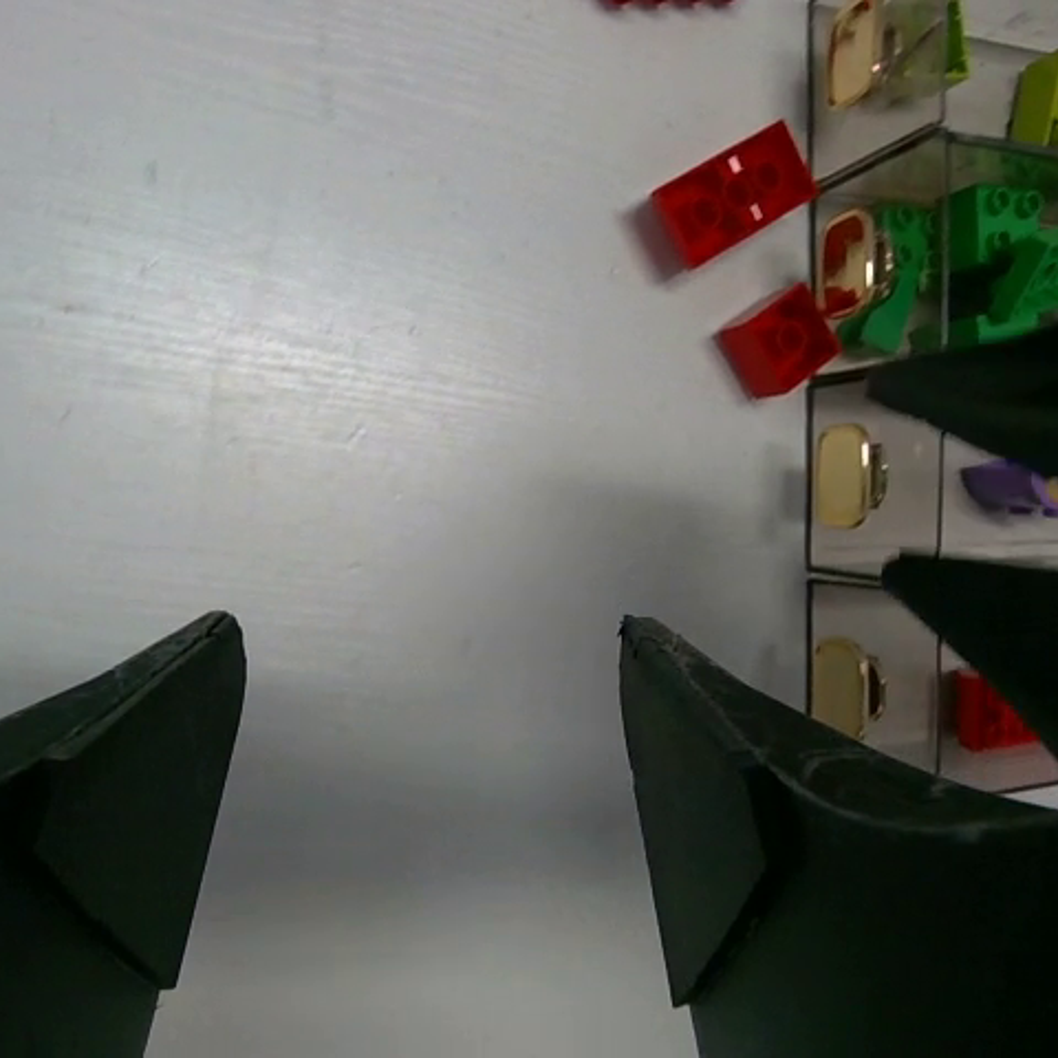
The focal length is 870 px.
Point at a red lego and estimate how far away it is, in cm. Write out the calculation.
Pixel: (757, 181)
Edge pixels: (714, 159), (756, 232)
Apparent size = √((756 − 714)² + (232 − 159)²) = 84 px
Real size ≈ 3.1 cm
Depth = focal length × real size ÷ apparent size = 870 × 3.1 ÷ 84 = 32.1 cm
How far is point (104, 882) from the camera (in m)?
0.093
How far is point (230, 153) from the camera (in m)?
0.286
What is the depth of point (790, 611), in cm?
35.8
